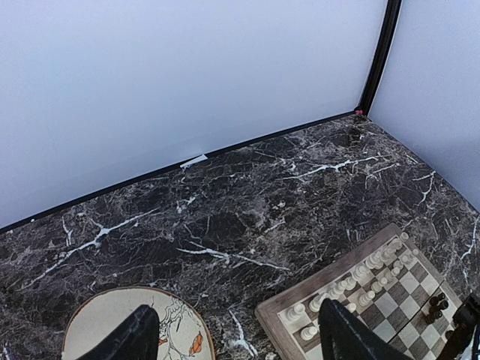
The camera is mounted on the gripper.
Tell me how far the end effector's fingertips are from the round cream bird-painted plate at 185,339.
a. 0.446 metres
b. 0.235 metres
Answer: b.
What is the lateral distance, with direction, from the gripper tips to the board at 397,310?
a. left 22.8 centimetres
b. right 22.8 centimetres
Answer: b.
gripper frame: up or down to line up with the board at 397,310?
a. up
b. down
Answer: b.
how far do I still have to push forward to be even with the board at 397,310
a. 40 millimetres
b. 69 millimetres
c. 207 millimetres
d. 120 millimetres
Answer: d.
